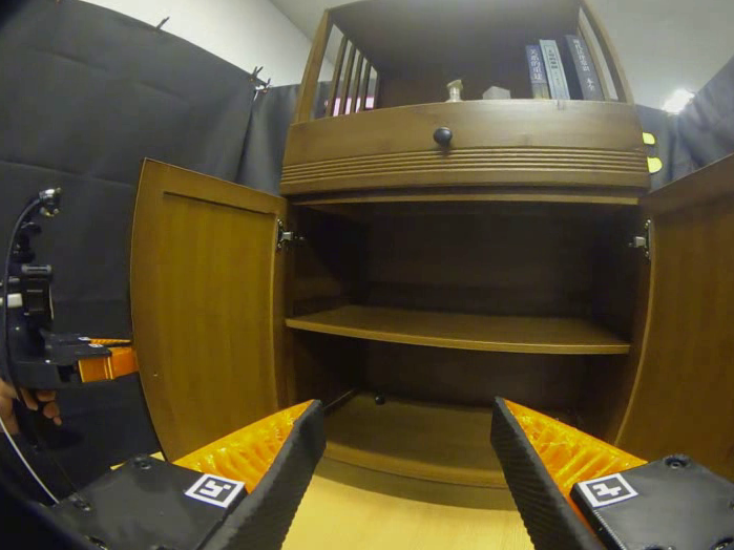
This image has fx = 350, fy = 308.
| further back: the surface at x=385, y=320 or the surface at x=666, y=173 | surface at x=666, y=173 |
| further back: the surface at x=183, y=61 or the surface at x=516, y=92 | surface at x=183, y=61 |
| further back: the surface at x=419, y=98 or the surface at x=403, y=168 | surface at x=419, y=98 |
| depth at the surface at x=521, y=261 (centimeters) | 77.9 |
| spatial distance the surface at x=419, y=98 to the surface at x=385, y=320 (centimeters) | 71.3 |
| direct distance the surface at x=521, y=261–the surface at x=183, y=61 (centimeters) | 142.2 |
